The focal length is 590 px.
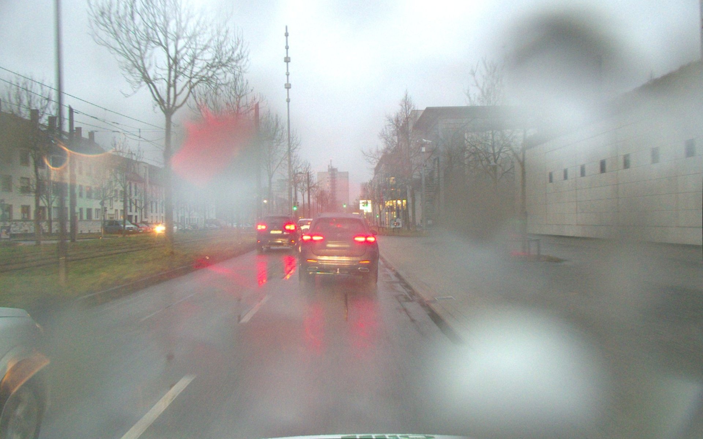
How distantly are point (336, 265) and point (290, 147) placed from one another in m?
33.0

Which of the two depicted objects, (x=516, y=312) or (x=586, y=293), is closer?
(x=516, y=312)

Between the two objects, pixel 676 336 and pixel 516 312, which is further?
pixel 516 312

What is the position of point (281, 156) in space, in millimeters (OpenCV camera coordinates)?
(-5886, -4404, 45767)

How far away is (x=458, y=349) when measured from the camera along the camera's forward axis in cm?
712

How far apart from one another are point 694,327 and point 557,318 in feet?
5.59

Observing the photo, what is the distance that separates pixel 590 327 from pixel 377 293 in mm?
5722

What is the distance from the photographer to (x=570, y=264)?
633 inches

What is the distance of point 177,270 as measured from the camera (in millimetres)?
15713

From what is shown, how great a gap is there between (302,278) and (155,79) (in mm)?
10817

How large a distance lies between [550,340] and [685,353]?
4.87 ft

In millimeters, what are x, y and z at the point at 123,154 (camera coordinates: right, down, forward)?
(-18038, -4500, 45682)

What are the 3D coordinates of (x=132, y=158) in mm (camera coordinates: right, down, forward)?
(-17592, -4281, 46228)

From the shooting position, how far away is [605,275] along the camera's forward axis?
1329cm

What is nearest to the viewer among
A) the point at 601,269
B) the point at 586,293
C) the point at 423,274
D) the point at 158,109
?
the point at 586,293

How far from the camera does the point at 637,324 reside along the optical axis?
771cm

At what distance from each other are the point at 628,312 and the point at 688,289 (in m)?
3.05

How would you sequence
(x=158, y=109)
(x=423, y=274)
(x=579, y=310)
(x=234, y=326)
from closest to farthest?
(x=234, y=326) < (x=579, y=310) < (x=423, y=274) < (x=158, y=109)

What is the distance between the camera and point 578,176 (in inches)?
1242

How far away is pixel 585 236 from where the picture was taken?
30.8 metres

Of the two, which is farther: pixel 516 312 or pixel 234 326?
pixel 516 312

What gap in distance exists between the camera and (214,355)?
6.78 m

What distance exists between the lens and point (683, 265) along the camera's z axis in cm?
1478
